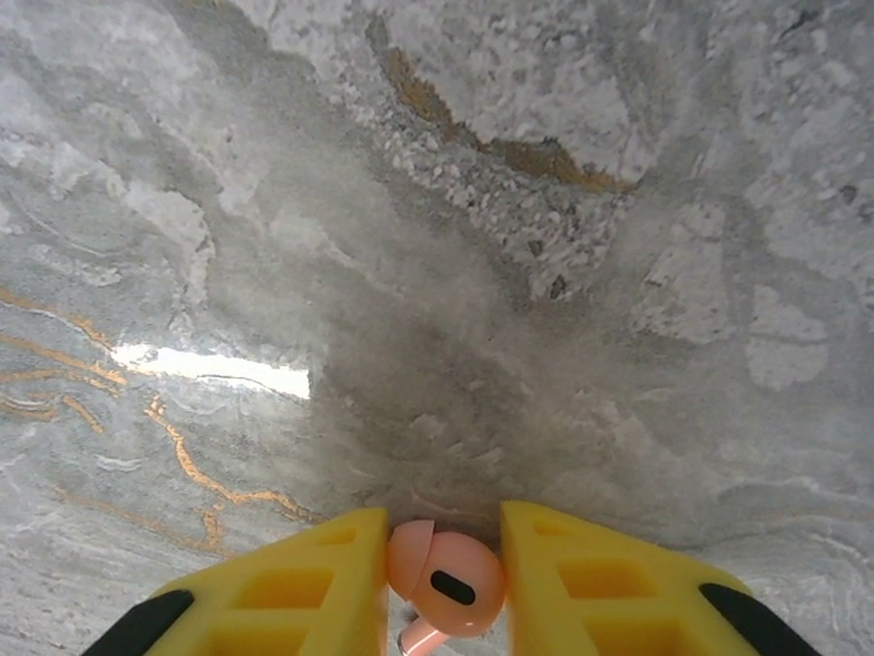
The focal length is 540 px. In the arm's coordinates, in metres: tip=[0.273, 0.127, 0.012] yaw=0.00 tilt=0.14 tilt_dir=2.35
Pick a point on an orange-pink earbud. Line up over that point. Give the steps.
Orange-pink earbud: pixel (447, 574)
Where the gripper would land: (444, 530)
Error right in the image ≈ 0.001 m
Error up in the image ≈ -0.001 m
Image right, in the arm's axes = (cos(yaw), sin(yaw)) = (cos(0.00), sin(0.00)) = (1.000, 0.000)
Image up, in the arm's axes = (-sin(yaw), cos(yaw)) = (0.000, 1.000)
Move = error right × image right + error up × image up = 0.001 × (1.000, 0.000) + (-0.001) × (0.000, 1.000) = (0.001, -0.001) m
Target = tip + move = (0.273, 0.127) + (0.001, -0.001) = (0.274, 0.126) m
Length of the move = √(0.001² + (-0.001)²) = 0.001 m
Lined up before moving (within 0.02 m)? 0.001 < 0.02, so yes
